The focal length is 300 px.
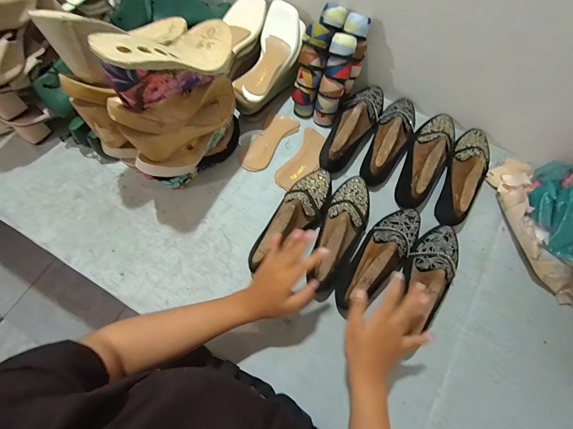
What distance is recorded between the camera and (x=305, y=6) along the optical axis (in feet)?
2.08

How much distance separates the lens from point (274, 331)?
0.54m

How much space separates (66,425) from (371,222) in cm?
55.0

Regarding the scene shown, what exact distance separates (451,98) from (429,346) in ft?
1.68

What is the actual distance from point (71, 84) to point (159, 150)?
5.52 inches

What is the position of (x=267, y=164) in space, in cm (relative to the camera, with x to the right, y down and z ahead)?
(-4.1, -11.1, 67.2)

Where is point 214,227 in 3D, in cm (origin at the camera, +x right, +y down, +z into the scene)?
(-14.6, 2.6, 61.7)

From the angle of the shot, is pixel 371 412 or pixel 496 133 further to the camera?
pixel 496 133

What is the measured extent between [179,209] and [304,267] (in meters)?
0.33

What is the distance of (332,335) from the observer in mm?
539

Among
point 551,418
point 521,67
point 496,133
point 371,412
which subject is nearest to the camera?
point 371,412

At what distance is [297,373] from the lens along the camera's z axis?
51.8 cm

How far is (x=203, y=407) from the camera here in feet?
0.77

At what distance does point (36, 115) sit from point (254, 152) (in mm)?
445

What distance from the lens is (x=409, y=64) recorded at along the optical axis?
0.65 m

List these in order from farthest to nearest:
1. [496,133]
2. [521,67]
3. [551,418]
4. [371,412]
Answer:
[496,133] → [521,67] → [551,418] → [371,412]

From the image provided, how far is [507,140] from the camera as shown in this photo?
0.63m

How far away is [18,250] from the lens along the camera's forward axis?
4.385ft

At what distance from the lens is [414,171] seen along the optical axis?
24.28 inches

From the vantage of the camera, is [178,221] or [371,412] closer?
[371,412]

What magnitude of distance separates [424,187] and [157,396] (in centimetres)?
53.1

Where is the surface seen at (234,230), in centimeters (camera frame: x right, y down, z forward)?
(-10.7, 3.2, 61.7)

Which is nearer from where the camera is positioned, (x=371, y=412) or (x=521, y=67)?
(x=371, y=412)
